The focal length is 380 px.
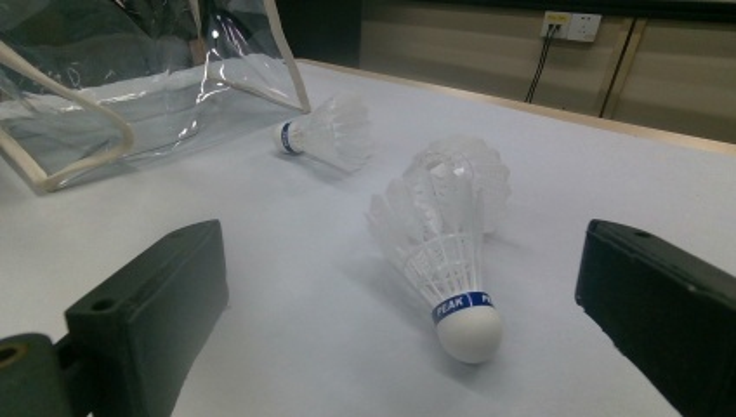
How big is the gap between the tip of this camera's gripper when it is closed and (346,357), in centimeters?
7.3

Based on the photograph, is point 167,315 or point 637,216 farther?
point 637,216

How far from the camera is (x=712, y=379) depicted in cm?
6.1

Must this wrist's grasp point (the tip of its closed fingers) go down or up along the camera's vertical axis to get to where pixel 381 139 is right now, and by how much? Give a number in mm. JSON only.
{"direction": "up", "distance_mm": 69}

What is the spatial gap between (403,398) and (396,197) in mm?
83

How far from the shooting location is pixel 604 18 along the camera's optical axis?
122.9 centimetres

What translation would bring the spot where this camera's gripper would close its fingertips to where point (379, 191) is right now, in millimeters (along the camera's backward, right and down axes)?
(-156, -1, -18)

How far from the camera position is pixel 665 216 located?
0.799 feet

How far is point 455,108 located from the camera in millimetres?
423

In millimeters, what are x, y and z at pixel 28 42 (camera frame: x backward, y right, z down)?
(-292, -263, -128)

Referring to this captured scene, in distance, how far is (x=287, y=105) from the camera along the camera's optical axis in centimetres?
41.8

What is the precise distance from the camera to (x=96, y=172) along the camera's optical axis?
11.50 inches

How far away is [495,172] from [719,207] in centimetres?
17.6

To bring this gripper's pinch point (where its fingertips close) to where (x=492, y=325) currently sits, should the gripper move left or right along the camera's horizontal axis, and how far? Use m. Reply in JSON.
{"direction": "right", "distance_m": 0.038}

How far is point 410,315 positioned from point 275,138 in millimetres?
204

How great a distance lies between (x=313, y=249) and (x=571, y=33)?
1.46 meters

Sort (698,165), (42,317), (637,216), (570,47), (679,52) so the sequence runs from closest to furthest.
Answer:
(42,317)
(637,216)
(698,165)
(679,52)
(570,47)

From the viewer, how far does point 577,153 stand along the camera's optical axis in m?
0.33

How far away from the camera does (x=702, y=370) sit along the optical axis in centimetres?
6.3

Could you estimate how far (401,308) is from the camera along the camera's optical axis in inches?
7.04

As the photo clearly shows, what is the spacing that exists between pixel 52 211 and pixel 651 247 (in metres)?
0.32

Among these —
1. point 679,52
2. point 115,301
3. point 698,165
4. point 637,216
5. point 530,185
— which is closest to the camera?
point 115,301

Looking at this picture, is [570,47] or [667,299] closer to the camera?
[667,299]

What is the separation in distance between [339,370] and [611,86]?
1.52 metres

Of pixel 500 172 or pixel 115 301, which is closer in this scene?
pixel 115 301

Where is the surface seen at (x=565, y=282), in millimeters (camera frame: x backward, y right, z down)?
(-194, 102, 38)

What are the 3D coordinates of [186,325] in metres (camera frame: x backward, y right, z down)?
(-0.074, -0.036, 0.023)
